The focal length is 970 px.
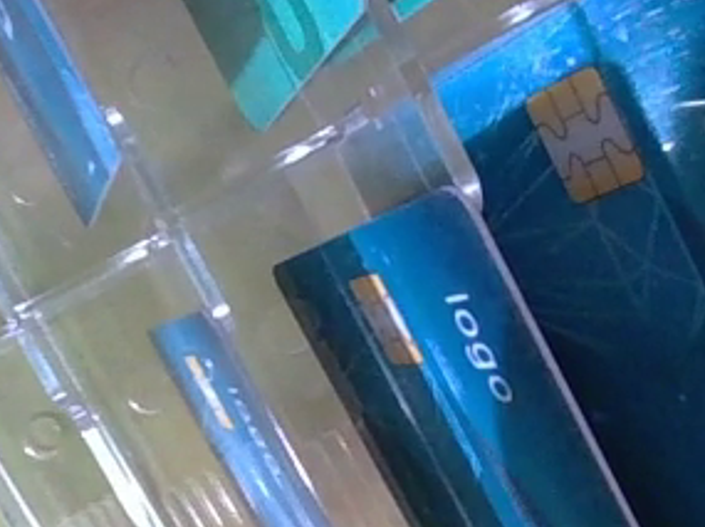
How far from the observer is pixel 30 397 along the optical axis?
0.17m

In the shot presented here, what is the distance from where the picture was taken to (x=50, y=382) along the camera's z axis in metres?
0.17

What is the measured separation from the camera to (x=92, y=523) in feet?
0.57

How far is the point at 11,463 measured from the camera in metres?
0.17

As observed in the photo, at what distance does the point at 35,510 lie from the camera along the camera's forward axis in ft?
0.57

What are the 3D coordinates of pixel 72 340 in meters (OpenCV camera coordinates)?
(-0.050, 0.014, 0.172)

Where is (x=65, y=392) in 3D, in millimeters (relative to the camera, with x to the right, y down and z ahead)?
(-52, 23, 172)

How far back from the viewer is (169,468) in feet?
0.57

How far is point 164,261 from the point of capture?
17.3 cm

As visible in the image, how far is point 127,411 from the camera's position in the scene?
0.17 m

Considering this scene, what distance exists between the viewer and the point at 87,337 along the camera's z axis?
17.2cm
